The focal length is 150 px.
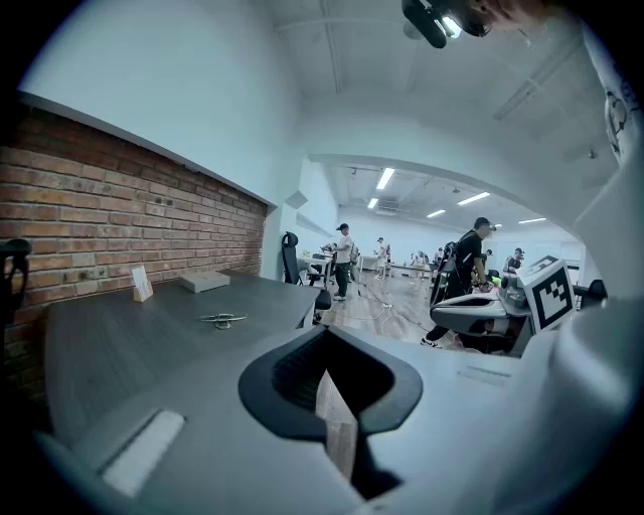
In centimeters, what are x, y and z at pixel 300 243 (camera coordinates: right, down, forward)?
(-45.1, -19.9, 283.8)

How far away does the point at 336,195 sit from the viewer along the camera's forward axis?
15.165 feet

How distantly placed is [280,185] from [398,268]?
14.347 ft

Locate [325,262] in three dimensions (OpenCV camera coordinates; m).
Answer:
(0.024, 0.139, 2.749)

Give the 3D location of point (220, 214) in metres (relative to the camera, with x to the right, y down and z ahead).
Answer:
(-0.774, -0.298, 0.992)

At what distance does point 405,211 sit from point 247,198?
15.576 feet

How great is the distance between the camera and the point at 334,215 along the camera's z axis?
456.4cm

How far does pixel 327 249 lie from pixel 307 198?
137.4cm

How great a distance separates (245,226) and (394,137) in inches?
74.27

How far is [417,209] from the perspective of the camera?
4447mm

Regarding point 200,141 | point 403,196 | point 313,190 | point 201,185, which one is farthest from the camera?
point 403,196

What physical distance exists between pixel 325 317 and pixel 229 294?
163.1 cm

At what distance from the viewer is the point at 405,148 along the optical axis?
54.27 inches

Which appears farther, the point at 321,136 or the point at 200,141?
the point at 321,136

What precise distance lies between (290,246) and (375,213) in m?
3.81

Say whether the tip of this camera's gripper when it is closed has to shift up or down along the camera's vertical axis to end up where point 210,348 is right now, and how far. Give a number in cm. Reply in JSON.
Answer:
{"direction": "down", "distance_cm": 20.3}

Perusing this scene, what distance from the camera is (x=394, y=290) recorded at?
3.94 meters

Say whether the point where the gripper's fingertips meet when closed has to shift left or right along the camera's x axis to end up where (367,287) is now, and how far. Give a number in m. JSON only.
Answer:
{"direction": "right", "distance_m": 1.163}

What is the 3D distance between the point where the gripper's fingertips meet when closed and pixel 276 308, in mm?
631

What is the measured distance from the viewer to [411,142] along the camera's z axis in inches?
53.61

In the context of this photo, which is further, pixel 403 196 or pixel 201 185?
pixel 403 196

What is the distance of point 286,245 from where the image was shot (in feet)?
5.07

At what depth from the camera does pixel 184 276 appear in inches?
25.69

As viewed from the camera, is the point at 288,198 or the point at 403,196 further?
the point at 403,196

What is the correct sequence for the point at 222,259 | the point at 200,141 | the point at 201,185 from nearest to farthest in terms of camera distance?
the point at 200,141, the point at 201,185, the point at 222,259

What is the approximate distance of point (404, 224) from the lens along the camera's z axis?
4543 millimetres

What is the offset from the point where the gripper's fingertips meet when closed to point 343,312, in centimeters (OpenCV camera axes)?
(30.5, 88.2, 223.2)
